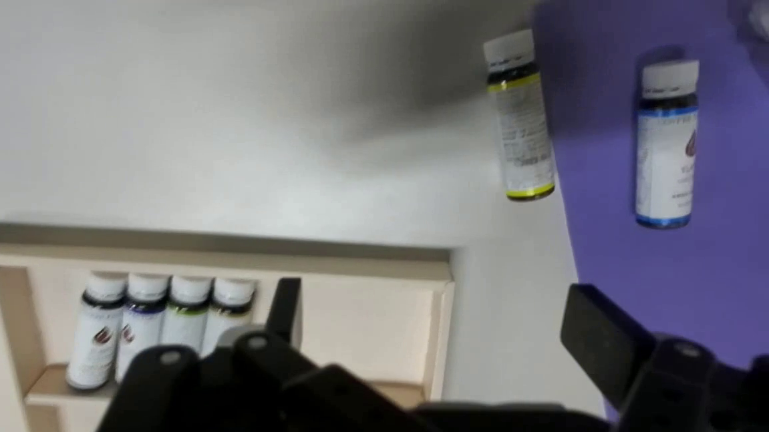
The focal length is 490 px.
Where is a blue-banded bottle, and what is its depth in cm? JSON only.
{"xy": [666, 163], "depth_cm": 23.3}
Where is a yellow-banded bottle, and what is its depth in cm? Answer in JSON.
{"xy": [524, 136], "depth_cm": 23.5}
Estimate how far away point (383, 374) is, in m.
0.306
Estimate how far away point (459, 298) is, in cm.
28.9
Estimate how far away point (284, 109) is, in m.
0.253
